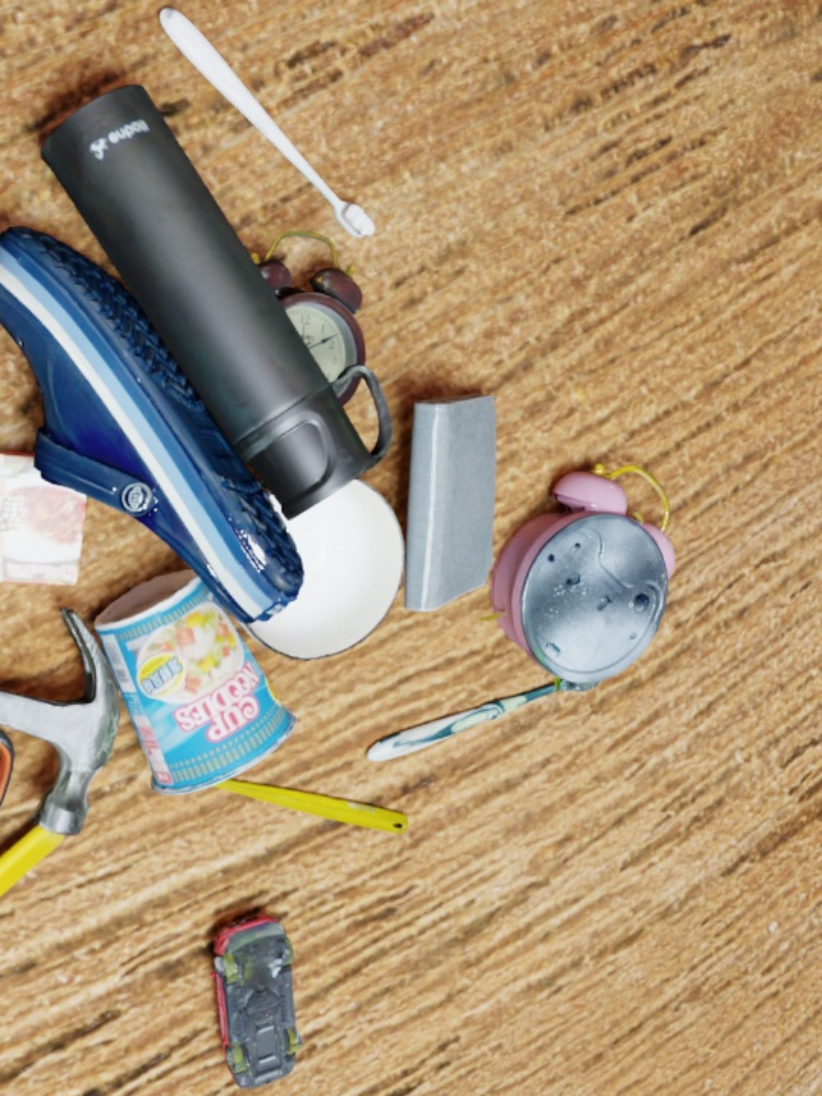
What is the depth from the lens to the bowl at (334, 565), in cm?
86.4
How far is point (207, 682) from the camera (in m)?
0.789
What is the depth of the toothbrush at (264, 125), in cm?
82.7
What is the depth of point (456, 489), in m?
0.879
